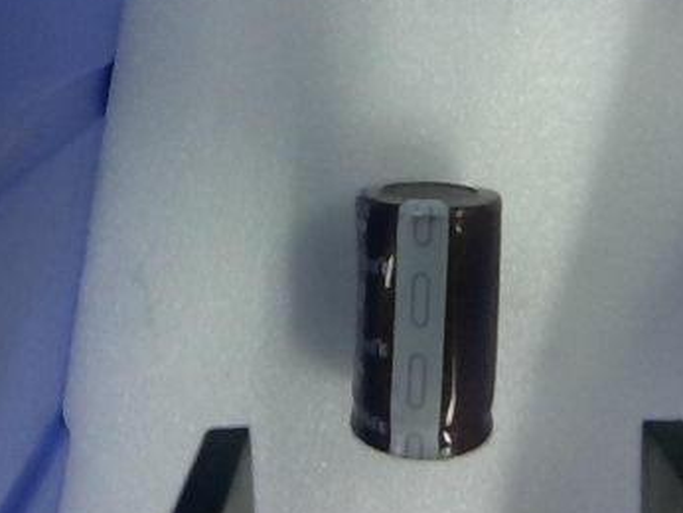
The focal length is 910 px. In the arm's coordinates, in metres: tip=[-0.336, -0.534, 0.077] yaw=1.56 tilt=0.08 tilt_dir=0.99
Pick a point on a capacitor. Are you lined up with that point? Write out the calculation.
Capacitor: at (425, 354)
Going straight down, the gripper lands at: (425, 394)
Offset right in the image ≈ 0.000 m
Offset up in the image ≈ 0.009 m
Image right, in the arm's axes = (cos(yaw), sin(yaw)) = (cos(1.56), sin(1.56)) = (0.011, 1.000)
Image up, in the arm's axes = (-sin(yaw), cos(yaw)) = (-1.000, 0.011)
Move = offset right * image right + offset up * image up = 0.000 * (0.011, 1.000) + 0.009 * (-1.000, 0.011) = (-0.009, 0.000) m
Target = tip + move = (-0.336, -0.534) + (-0.009, 0.000) = (-0.345, -0.534) m
Length of the move = sqrt((-0.009)^2 + 0.000^2) = 0.009 m
Lined up (within 0.02 m)? 0.009 < 0.02, so yes
